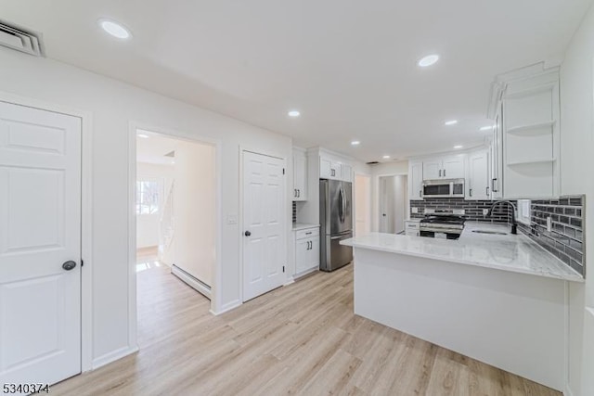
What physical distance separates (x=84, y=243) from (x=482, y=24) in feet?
10.5

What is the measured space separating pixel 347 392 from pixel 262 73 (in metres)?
2.55

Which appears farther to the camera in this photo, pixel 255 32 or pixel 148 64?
pixel 148 64

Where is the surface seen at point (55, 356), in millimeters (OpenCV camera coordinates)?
(-1826, 1199, 1729)

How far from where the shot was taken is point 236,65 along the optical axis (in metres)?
1.79

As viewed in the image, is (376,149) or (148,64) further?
(376,149)

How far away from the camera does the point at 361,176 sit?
6.41 metres

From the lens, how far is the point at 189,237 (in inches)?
153

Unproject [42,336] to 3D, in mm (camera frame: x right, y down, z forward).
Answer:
(-1879, 1020, 1689)

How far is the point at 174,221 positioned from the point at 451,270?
4.57 metres

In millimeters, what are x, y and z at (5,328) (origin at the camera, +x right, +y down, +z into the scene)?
(-1990, 892, 1562)

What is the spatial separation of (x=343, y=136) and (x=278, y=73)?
213 cm

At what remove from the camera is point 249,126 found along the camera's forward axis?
3156mm

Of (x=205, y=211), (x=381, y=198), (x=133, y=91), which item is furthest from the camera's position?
(x=381, y=198)

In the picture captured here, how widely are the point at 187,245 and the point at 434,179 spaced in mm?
5282

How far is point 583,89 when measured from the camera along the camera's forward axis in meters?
1.34

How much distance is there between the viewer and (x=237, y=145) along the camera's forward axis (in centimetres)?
300

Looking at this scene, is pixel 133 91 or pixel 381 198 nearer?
pixel 133 91

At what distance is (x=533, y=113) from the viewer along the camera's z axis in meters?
1.84

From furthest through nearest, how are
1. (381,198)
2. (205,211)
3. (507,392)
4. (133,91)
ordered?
(381,198) > (205,211) > (133,91) > (507,392)

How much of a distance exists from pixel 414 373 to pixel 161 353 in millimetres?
2191

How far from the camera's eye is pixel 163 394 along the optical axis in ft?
5.43

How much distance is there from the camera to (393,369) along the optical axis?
190 centimetres
